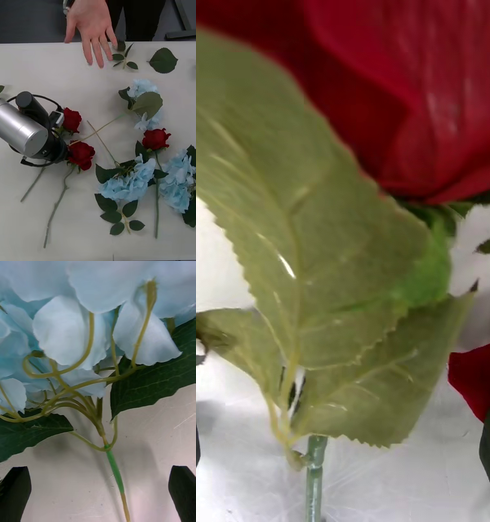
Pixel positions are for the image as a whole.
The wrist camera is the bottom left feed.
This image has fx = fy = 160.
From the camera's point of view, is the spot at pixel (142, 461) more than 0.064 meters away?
Yes.
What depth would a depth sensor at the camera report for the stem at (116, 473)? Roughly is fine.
0.12 meters.
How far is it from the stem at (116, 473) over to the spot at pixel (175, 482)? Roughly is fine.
0.04 meters.
